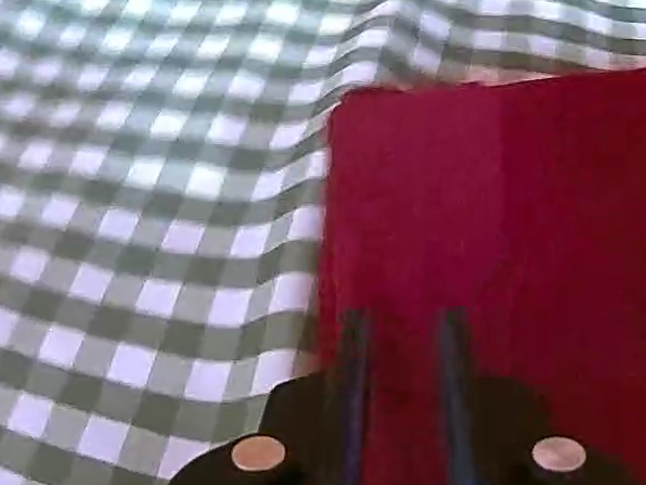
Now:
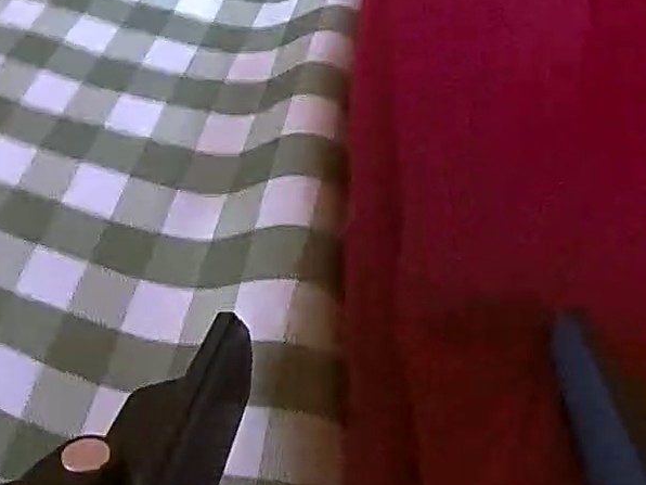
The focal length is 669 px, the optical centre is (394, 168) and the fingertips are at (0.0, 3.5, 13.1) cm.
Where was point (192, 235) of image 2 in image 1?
[207, 398]
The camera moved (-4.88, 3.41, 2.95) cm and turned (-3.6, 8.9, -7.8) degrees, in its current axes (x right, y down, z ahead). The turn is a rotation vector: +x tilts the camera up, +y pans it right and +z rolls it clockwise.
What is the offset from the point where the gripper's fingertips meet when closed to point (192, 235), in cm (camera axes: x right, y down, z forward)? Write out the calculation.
Match in image 1: (207, 398)
Lens distortion: too large to triangulate
Depth by eye ≈ 16.4 cm
Right of the camera ≈ -5.1 cm
Down from the camera ≈ 1.7 cm
From the fingertips = (right, down, depth) - fingertips = (-5.1, 1.7, 16.4) - (0.0, 3.5, 13.1) = (-5.1, -1.8, 3.3) cm
Between the fingers? no
